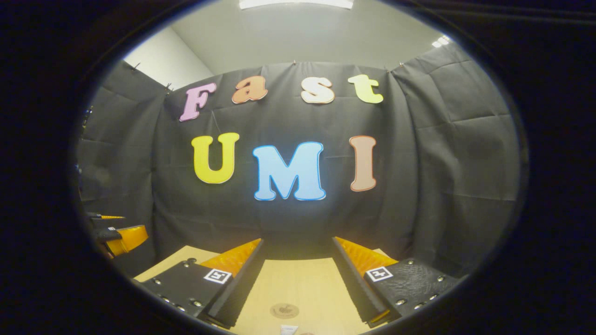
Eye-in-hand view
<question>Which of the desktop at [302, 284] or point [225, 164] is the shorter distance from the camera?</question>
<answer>The desktop at [302, 284]</answer>
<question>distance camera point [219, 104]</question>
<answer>Approx. 78.8 cm</answer>
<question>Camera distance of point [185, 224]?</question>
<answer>Approx. 71.8 cm</answer>
